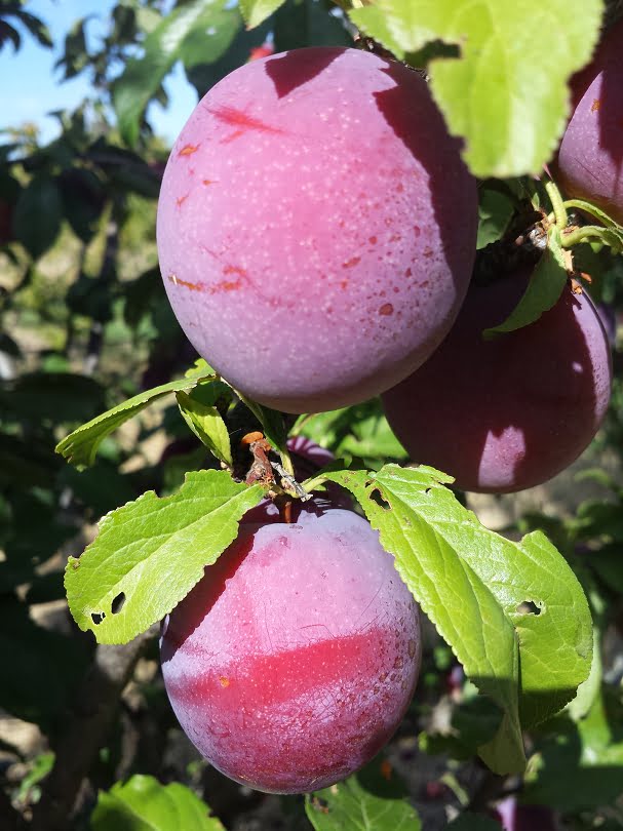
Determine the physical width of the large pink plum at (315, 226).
5.0 cm
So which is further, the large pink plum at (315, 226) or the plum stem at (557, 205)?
the plum stem
